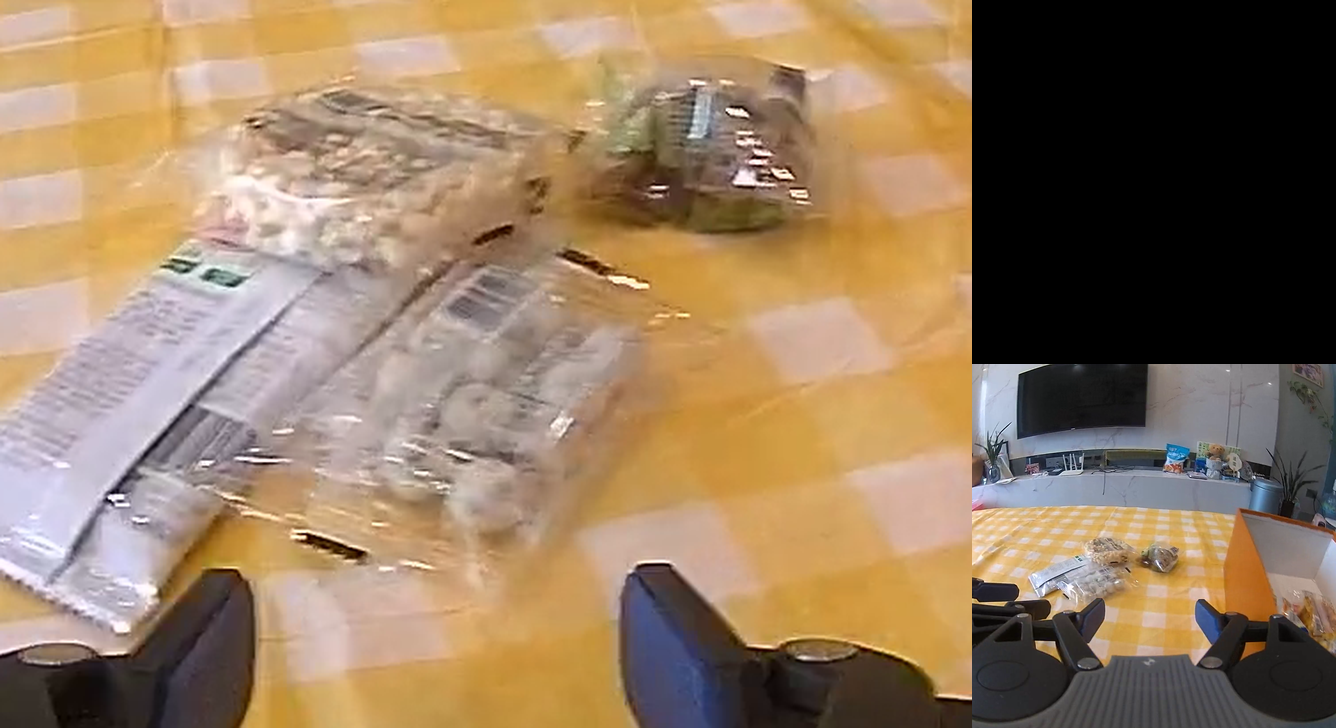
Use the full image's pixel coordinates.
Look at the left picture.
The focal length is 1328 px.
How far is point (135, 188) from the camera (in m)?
0.371
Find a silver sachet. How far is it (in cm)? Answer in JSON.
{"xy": [112, 431], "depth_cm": 27.5}
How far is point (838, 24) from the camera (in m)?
0.456
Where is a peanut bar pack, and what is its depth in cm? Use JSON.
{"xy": [368, 172], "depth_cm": 31.7}
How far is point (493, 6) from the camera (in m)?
0.465
